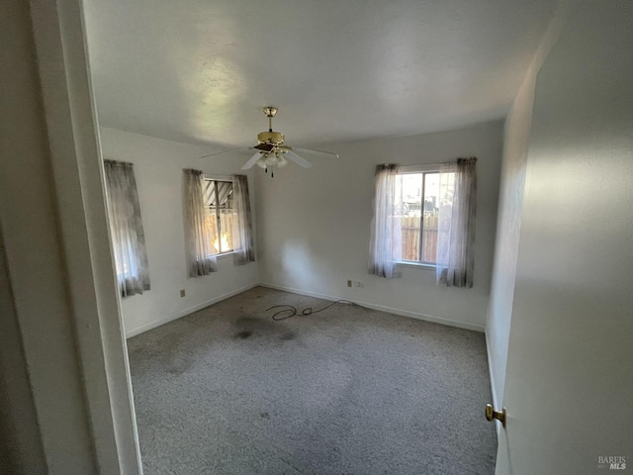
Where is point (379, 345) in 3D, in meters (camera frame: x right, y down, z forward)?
(0.72, 1.23, 2.99)

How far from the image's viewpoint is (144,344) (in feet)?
10.0

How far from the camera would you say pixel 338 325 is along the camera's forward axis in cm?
350

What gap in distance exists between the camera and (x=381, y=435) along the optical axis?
1.83m

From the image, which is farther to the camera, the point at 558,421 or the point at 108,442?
the point at 558,421

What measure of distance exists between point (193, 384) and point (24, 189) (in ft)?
8.56

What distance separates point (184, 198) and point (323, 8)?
10.6ft

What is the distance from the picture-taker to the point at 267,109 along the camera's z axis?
2.23 m

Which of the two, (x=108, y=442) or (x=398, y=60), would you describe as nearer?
(x=108, y=442)

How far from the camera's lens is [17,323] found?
1.01 ft

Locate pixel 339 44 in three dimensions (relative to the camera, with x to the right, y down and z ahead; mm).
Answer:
(120, -999, 1354)

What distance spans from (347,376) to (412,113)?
255 cm

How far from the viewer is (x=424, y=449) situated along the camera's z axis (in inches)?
67.9

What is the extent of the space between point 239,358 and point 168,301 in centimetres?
157

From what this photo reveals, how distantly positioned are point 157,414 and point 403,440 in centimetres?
185

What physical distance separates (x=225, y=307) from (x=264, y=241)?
1.38m

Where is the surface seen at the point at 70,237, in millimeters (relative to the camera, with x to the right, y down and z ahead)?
(-320, 1, 342)

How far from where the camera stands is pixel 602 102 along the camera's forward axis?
1.44 ft

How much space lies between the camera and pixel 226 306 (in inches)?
163

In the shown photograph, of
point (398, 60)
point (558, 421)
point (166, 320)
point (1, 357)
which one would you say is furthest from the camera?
point (166, 320)

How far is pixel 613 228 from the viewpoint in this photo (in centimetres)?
39

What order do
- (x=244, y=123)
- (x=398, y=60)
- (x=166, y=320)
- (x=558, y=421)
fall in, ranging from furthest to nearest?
1. (x=166, y=320)
2. (x=244, y=123)
3. (x=398, y=60)
4. (x=558, y=421)

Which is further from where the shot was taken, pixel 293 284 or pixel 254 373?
pixel 293 284
